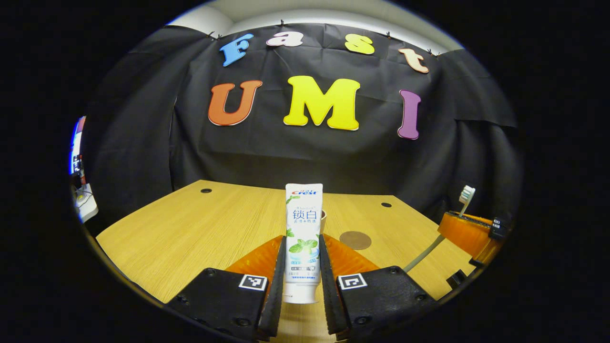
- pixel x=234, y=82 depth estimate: 602 mm
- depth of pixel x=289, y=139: 661 mm
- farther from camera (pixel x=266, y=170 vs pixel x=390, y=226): Pixel x=266, y=170
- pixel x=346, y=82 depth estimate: 603 mm
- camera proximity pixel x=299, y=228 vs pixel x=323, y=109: Pixel x=299, y=228
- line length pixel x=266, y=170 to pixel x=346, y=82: 633 mm
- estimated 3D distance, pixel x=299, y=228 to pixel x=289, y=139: 587 mm
